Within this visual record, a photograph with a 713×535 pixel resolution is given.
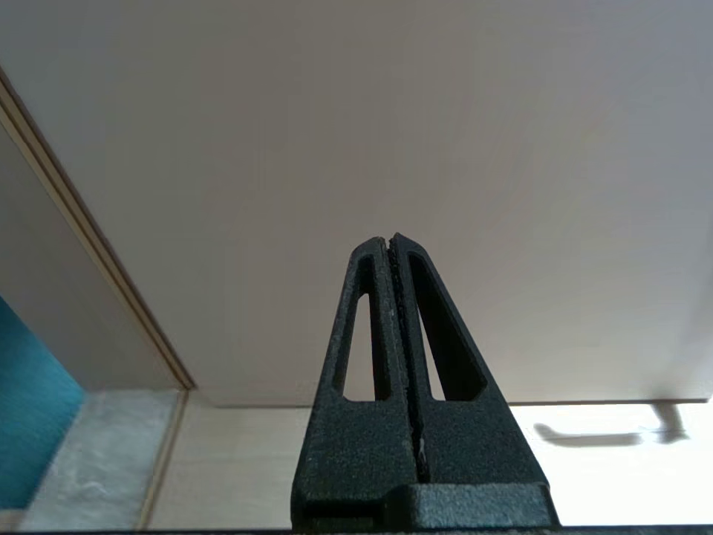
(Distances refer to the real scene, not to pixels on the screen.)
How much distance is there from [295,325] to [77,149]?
1.346 feet

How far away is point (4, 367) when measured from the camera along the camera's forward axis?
1180mm

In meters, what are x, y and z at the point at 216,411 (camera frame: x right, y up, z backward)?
(-0.294, -0.301, -0.998)

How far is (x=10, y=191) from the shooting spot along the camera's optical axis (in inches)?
27.47

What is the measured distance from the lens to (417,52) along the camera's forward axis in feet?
1.683

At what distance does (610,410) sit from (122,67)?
94.0 centimetres

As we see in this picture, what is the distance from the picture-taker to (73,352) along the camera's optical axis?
967mm

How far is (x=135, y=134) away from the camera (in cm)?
60.0

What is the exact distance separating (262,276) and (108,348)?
0.433 metres

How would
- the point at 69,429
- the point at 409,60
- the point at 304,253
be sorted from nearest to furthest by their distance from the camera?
the point at 409,60 → the point at 304,253 → the point at 69,429

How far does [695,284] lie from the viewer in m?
0.694

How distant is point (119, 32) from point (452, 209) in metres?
0.440

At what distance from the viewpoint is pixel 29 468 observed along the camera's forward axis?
97.5cm

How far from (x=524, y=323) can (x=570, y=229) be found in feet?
0.611

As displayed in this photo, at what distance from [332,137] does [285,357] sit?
440mm

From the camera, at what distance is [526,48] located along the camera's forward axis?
0.502 m

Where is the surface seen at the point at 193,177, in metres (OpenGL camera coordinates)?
(-0.217, 0.119, -0.635)

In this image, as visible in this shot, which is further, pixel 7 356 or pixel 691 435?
pixel 7 356

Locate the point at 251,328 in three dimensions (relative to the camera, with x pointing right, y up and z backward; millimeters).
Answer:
(-182, -105, -828)

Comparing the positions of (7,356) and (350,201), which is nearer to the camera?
(350,201)

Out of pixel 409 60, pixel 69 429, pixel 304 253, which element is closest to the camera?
pixel 409 60

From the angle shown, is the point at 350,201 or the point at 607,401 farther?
the point at 607,401

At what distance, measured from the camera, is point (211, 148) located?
23.81 inches
